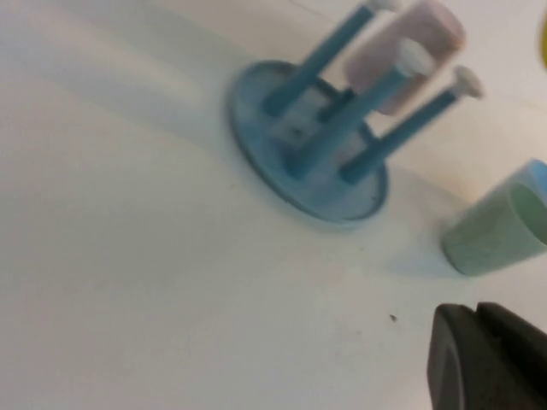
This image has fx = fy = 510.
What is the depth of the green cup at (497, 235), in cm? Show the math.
True size ≈ 6.7 cm
Opposite edges: (479, 202), (513, 263)
Apparent size = √((513 - 479)² + (263 - 202)²) = 70 px
Distance = focal length · true size / apparent size = 510 · 6.7 / 70 = 48.8 cm
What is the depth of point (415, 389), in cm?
39.2
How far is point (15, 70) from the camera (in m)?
0.34
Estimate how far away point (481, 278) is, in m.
0.55
